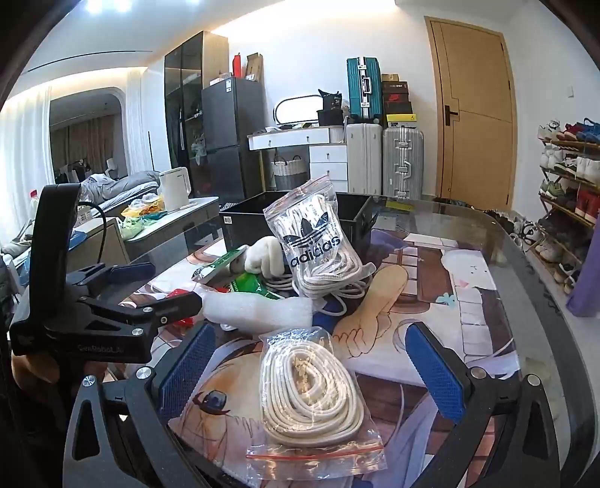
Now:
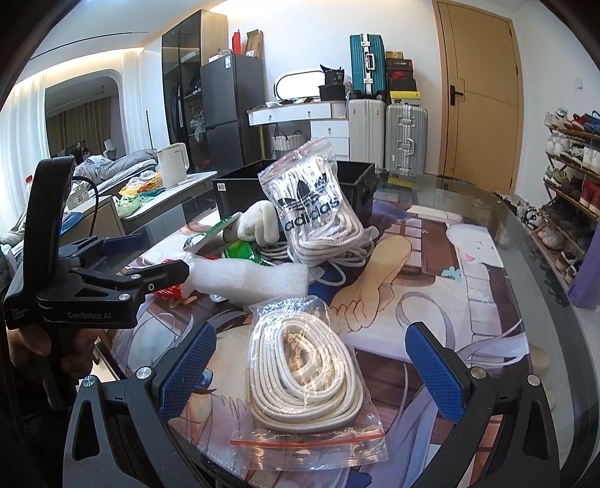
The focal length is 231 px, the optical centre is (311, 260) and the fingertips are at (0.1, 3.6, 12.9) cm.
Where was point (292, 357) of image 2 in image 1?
[300, 381]
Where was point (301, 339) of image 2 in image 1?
[308, 366]
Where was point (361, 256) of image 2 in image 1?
[360, 287]
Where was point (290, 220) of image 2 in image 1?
[295, 256]
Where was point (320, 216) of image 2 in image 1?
[323, 253]
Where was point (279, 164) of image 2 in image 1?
[283, 200]
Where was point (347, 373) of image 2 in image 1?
[349, 394]
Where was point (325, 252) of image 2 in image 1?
[328, 287]
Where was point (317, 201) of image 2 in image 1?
[320, 239]
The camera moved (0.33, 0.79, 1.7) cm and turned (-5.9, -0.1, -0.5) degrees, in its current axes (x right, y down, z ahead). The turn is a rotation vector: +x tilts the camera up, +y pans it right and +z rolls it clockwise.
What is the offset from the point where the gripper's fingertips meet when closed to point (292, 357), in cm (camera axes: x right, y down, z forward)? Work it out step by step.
In image 1: (300, 381)
Lens distortion: too large to triangulate
Depth ≈ 12.1 cm
Right of the camera ≈ -1.0 cm
Down from the camera ≈ 5.4 cm
From the fingertips = (right, down, depth) - fingertips = (-1.0, 5.4, 12.1) - (0.1, 3.6, 12.9) = (-1.1, 1.8, -0.8) cm
If I closed now, would that point be between the fingertips? maybe
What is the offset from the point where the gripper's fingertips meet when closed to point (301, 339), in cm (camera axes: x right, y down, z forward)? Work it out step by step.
In image 1: (308, 366)
Lens distortion: small
Corrected for the turn = (308, 366) rotated by (5.9, 0.1, 0.5) degrees = (308, 338)
Shift in x = 308 - 301 = 7 px, too small to triangulate
Depth ≈ 12.8 cm
Right of the camera ≈ -0.6 cm
Down from the camera ≈ 4.6 cm
From the fingertips = (right, down, depth) - fingertips = (-0.6, 4.6, 12.8) - (0.1, 3.6, 12.9) = (-0.7, 1.0, -0.1) cm
If I closed now, would that point be between the fingertips? yes
